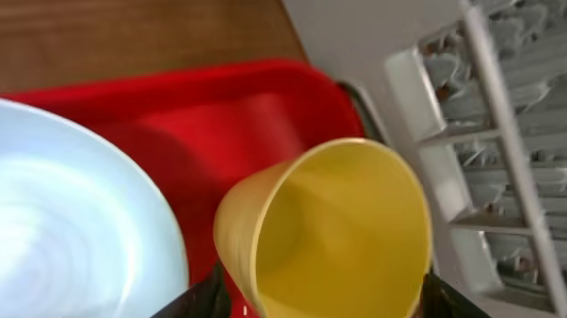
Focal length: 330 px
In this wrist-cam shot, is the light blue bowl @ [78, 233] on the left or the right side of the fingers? It's left for the light blue bowl @ [78, 233].
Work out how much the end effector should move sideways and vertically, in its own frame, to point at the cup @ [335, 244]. Move 6 mm right and 30 mm down.
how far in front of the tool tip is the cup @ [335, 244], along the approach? Roughly 59 mm.
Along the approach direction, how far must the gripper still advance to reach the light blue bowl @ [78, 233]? Something like 43 mm.
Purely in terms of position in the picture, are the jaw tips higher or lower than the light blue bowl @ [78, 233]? In the picture, the jaw tips appear lower than the light blue bowl @ [78, 233].
